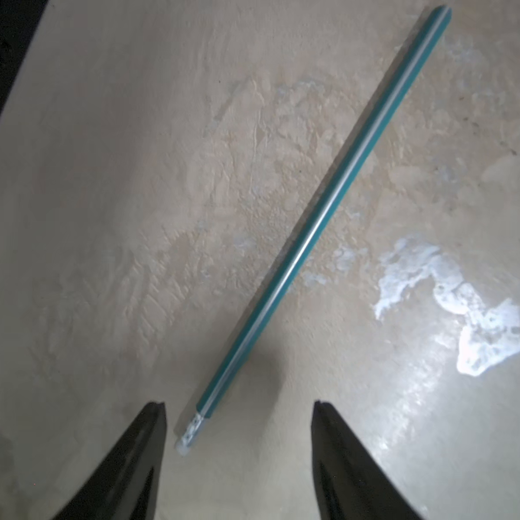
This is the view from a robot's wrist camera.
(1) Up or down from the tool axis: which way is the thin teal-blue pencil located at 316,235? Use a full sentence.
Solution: For pointing at the thin teal-blue pencil located at 316,235, the required vertical shift in the tool frame is up.
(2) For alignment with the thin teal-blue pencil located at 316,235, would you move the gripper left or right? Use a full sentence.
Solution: To center on the thin teal-blue pencil located at 316,235, the arm must translate right.
